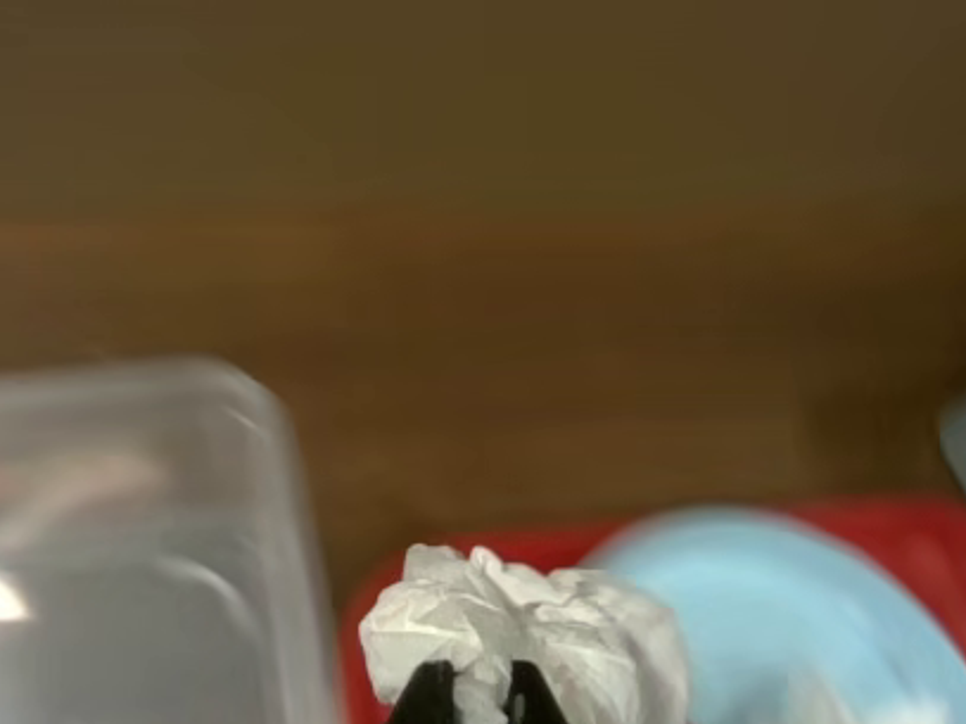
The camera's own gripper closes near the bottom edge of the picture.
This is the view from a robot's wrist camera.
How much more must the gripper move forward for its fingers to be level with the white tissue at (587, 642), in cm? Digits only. 1.6
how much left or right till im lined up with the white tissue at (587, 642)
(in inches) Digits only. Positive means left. -0.6
